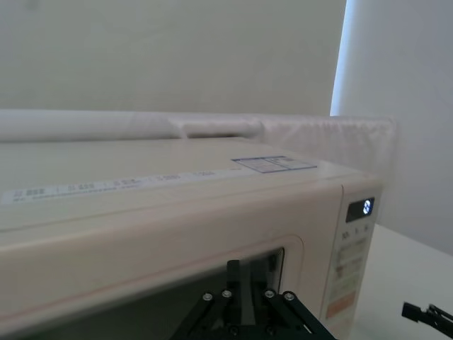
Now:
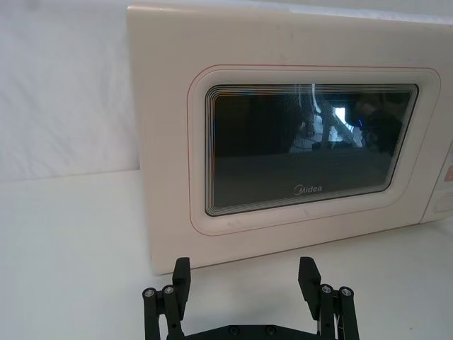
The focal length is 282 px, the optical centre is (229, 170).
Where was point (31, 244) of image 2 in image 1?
out of view
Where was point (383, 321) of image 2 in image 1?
out of view
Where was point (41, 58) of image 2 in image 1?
out of view
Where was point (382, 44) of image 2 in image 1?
[233, 229]
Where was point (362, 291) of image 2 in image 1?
out of view
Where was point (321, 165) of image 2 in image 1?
out of view
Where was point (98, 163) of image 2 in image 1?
out of view
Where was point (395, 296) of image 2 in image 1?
out of view
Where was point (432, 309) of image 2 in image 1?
out of view
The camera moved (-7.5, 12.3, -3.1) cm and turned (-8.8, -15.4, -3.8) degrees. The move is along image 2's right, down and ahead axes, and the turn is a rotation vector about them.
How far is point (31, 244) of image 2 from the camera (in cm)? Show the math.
In image 1: out of view, so can't triangulate
Depth ≈ 34.8 cm
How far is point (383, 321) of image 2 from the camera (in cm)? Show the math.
In image 1: out of view, so can't triangulate
Depth ≈ 26.8 cm
